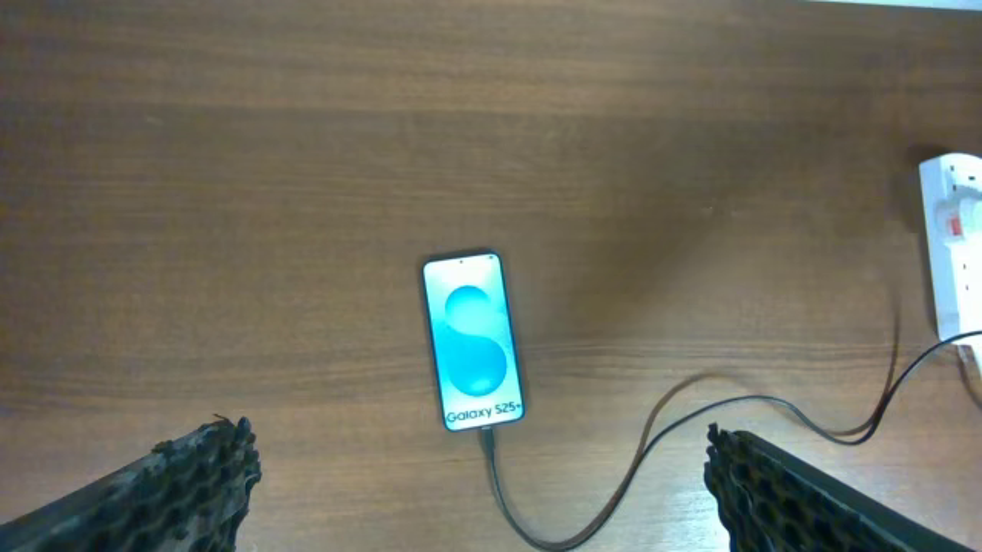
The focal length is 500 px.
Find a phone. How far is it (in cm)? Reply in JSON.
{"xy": [476, 358], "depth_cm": 46.2}
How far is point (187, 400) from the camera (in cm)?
43.2
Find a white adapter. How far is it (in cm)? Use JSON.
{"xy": [953, 170], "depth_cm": 54.1}
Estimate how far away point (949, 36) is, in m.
0.593
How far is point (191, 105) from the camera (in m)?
0.462
